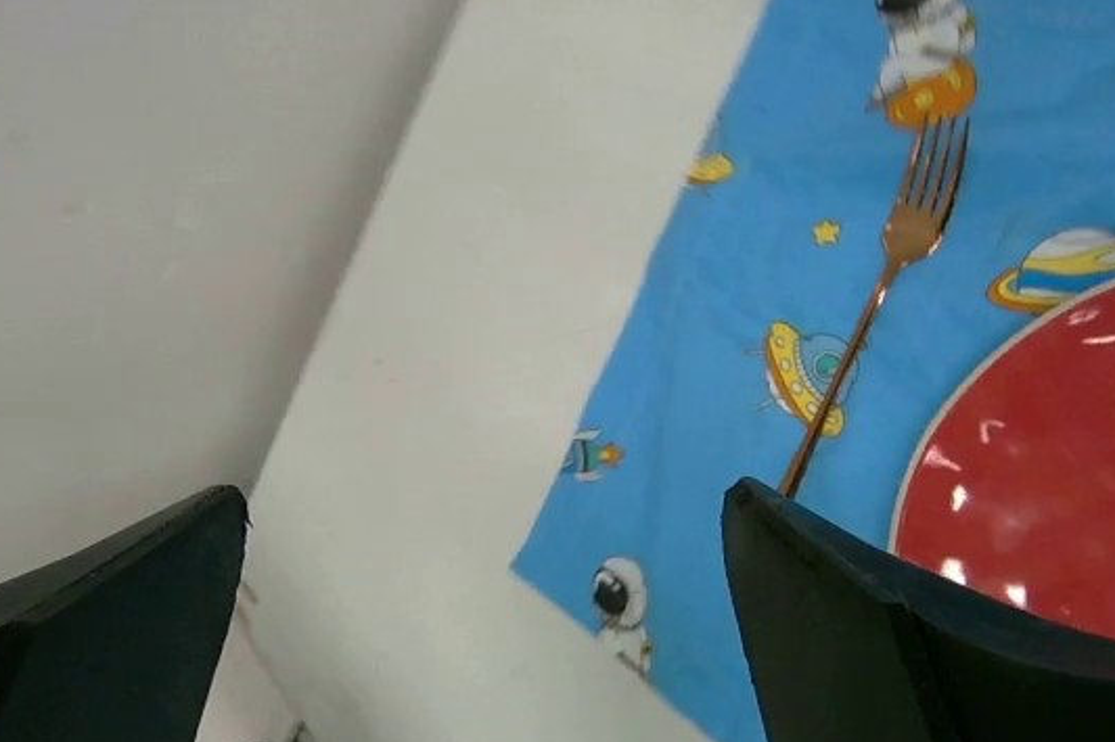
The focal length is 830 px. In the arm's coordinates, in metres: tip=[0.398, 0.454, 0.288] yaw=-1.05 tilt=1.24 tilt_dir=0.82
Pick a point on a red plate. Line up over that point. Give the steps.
Red plate: pixel (1038, 490)
Going straight down, the gripper lands at: (901, 550)
Gap right in the picture ≈ 0.053 m
Gap up in the picture ≈ 0.018 m
Picture right, in the arm's axes = (cos(yaw), sin(yaw)) = (cos(-1.05), sin(-1.05)) = (0.498, -0.867)
Picture up, in the arm's axes = (-sin(yaw), cos(yaw)) = (0.867, 0.498)
Move = gap right · picture right + gap up · picture up = 0.053 · (0.498, -0.867) + 0.018 · (0.867, 0.498) = (0.042, -0.037) m
Goal = tip + move = (0.398, 0.454) + (0.042, -0.037) = (0.440, 0.417) m
Distance to move = √(0.042² + (-0.037)²) = 0.056 m
Lined up to begin with (within 0.02 m)? 0.056 ≥ 0.02, so no
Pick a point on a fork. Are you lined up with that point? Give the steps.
Fork: pixel (931, 180)
Going straight down, the gripper lands at: (901, 550)
Gap right in the picture ≈ 0.034 m
Gap up in the picture ≈ 0.149 m
Picture right, in the arm's axes = (cos(yaw), sin(yaw)) = (cos(-1.05), sin(-1.05)) = (0.498, -0.867)
Picture up, in the arm's axes = (-sin(yaw), cos(yaw)) = (0.867, 0.498)
Move = gap right · picture right + gap up · picture up = 0.034 · (0.498, -0.867) + 0.149 · (0.867, 0.498) = (0.146, 0.045) m
Goal = tip + move = (0.398, 0.454) + (0.146, 0.045) = (0.544, 0.499) m
Distance to move = √(0.146² + 0.045²) = 0.153 m
Lined up (within 0.02 m)? 0.153 ≥ 0.02, so no
